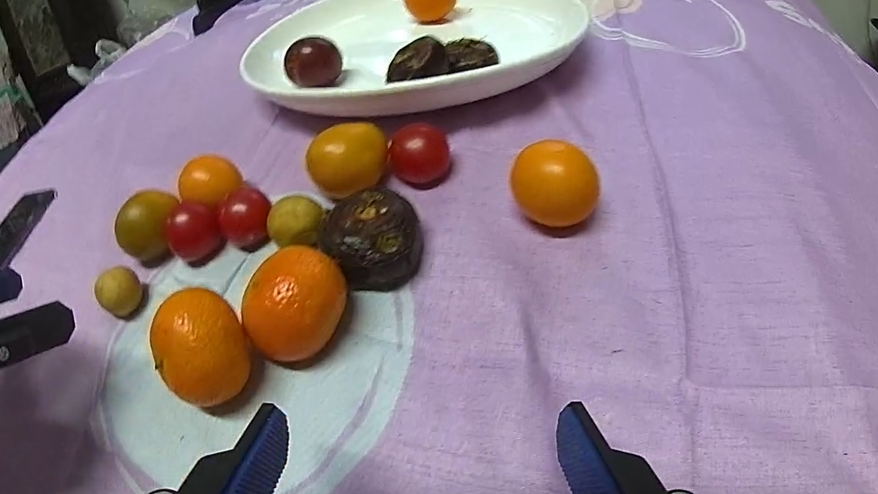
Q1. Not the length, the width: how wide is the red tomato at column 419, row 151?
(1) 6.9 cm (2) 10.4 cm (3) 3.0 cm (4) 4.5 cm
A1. 3

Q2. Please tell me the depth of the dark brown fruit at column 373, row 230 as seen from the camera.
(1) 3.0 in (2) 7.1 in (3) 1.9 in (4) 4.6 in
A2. 2

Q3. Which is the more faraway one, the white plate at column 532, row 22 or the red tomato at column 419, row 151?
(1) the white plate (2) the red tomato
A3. 1

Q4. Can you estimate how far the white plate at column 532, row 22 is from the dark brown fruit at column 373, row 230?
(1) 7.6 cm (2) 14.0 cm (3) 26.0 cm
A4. 3

